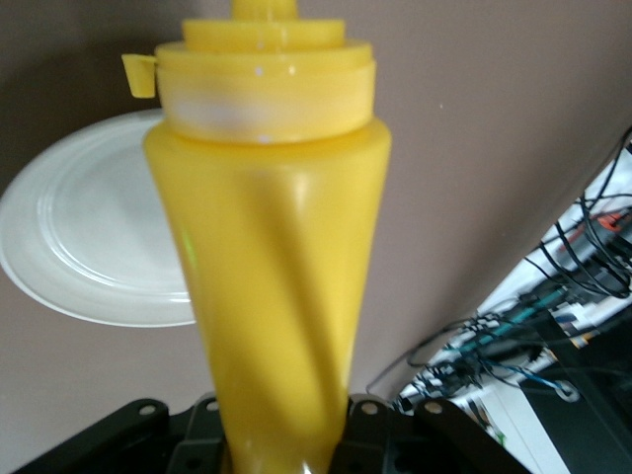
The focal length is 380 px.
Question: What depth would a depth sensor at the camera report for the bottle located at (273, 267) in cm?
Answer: 8.8 cm

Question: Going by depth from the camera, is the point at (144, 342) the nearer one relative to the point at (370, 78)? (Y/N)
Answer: N

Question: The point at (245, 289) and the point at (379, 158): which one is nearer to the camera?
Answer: The point at (245, 289)

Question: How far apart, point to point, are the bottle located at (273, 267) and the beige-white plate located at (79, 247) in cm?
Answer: 22.0 cm

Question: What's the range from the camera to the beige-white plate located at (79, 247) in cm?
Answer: 25.0 cm

